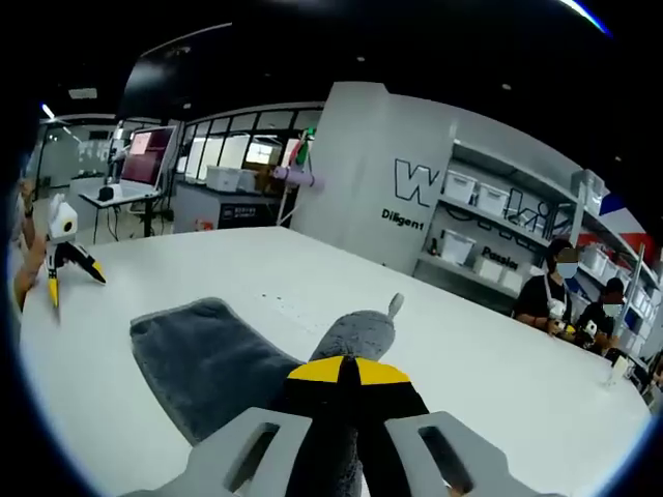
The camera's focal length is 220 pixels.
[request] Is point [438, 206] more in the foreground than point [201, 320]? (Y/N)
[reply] N.
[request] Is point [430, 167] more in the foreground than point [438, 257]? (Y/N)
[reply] N.
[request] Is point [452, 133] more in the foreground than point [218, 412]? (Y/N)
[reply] N.
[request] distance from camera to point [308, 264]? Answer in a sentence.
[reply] Point [308, 264] has a depth from the camera of 0.7 m.
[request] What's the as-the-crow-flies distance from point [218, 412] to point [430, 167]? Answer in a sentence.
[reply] As the crow flies, point [218, 412] to point [430, 167] is 2.7 m.
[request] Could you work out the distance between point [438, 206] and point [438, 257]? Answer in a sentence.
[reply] The Euclidean distance from point [438, 206] to point [438, 257] measures 0.7 m.
